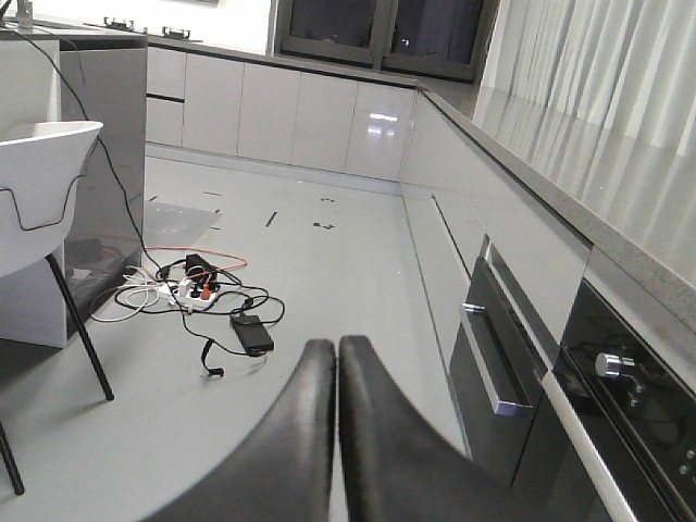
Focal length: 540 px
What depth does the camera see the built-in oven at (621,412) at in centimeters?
69.4 cm
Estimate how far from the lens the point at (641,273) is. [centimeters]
68.4 cm
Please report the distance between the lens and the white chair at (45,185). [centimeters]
110.3 cm
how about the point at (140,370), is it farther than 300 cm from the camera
No
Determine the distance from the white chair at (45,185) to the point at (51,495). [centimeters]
68.1 cm
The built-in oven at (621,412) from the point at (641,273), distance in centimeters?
18.0 cm
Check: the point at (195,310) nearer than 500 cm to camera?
Yes
